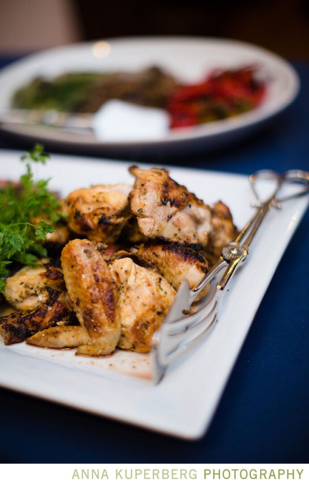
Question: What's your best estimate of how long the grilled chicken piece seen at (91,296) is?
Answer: At full length, the grilled chicken piece seen at (91,296) measures close to 3.5 in.

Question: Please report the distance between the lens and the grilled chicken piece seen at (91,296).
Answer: In this image, the depth of the grilled chicken piece seen at (91,296) is roughly 19.5 in.

